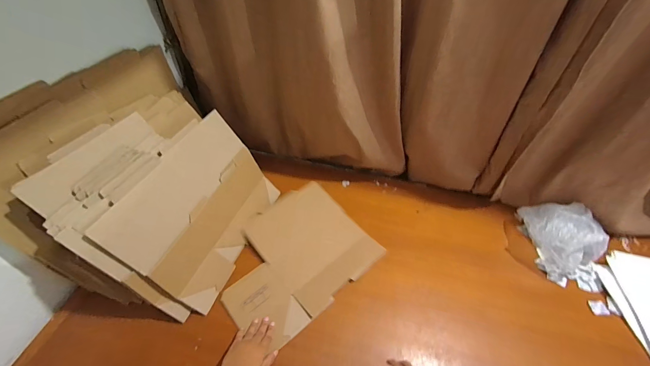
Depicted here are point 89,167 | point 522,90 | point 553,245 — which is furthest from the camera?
point 553,245

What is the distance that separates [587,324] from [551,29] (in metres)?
0.647

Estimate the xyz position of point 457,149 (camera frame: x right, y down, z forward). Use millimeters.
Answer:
(365, -93, 795)

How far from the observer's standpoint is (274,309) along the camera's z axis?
2.202 ft

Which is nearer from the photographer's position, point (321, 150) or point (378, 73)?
point (378, 73)

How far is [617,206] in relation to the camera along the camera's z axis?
2.429 ft

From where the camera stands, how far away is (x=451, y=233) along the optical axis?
836 millimetres

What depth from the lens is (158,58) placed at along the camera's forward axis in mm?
771

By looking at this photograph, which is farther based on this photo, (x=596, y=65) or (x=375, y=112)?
(x=375, y=112)

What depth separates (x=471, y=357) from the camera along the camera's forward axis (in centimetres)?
61.9

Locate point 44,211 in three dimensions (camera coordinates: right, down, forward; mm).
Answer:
(-487, 49, 499)

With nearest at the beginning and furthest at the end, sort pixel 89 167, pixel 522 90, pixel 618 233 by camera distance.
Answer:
pixel 89 167
pixel 522 90
pixel 618 233

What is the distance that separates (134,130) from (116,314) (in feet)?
1.344

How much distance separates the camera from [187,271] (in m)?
0.656

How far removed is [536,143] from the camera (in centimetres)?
70.2

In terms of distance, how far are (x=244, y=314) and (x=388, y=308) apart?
33.6cm

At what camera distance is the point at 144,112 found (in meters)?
0.688

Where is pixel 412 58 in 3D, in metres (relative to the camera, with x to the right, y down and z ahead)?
(0.201, -0.286, 0.662)

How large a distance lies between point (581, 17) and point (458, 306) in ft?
2.085

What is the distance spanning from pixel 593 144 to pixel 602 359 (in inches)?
18.40

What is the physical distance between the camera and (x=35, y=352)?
1.944 ft

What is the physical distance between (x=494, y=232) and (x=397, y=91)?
0.506 metres

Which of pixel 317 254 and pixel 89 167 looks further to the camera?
pixel 317 254
